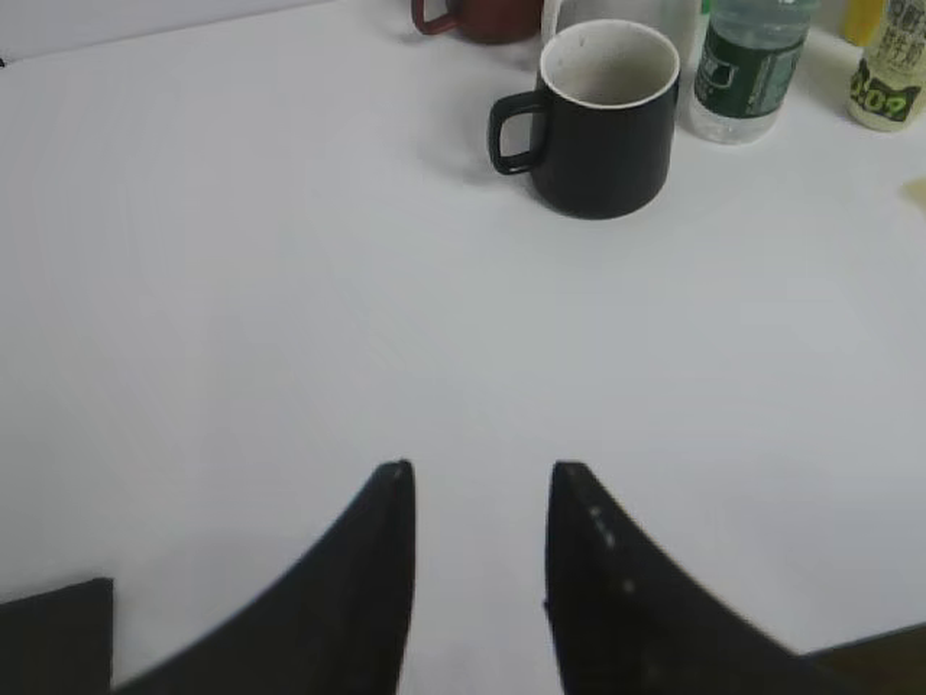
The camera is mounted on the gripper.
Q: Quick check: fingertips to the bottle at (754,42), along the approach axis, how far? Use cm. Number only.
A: 35.5
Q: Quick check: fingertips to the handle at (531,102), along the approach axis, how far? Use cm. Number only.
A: 33.5
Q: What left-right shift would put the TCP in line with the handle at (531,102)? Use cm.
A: right 3.6
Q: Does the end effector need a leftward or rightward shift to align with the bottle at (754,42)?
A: right
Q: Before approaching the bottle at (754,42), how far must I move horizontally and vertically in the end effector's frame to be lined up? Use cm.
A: right 16.7, up 7.5
